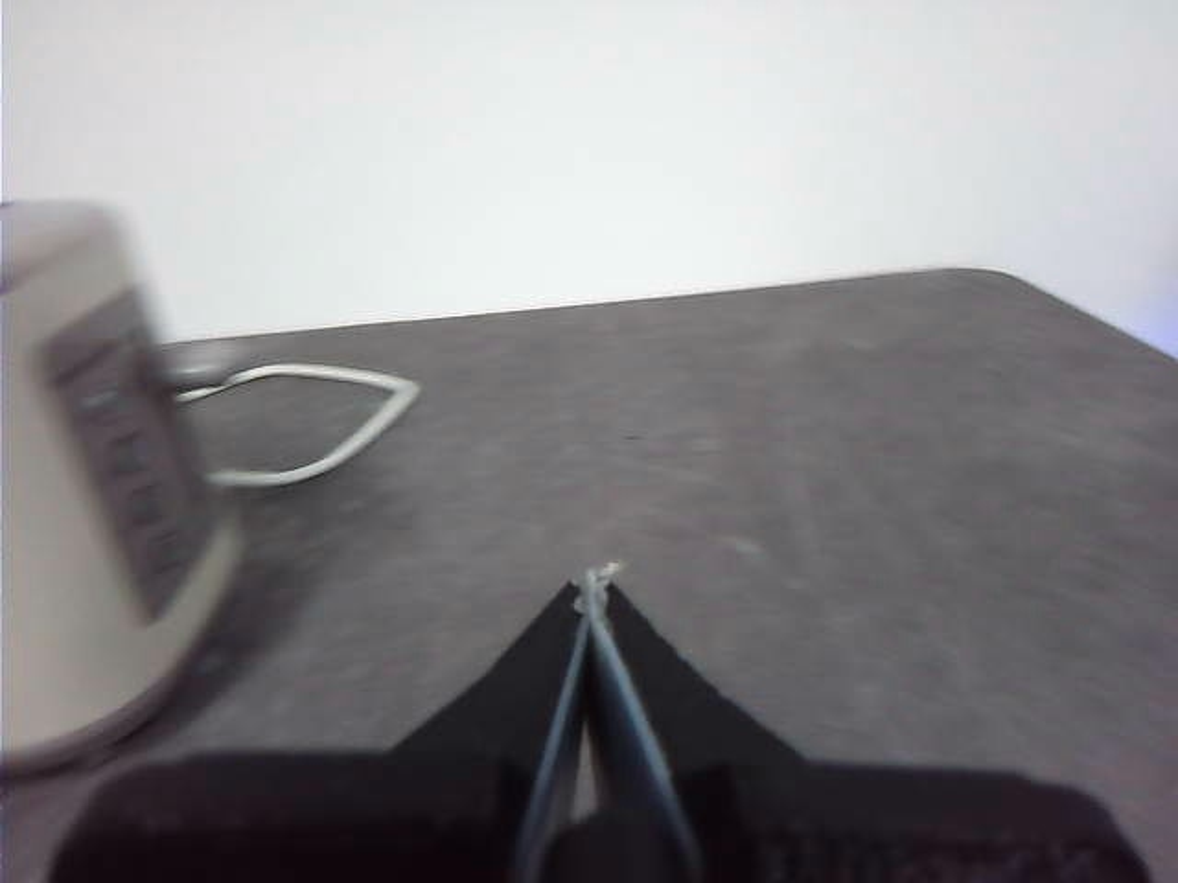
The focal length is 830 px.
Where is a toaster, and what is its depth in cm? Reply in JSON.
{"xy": [92, 477], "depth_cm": 27.5}
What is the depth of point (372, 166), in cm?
68.9
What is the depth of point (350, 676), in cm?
33.7
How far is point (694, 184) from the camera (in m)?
0.708
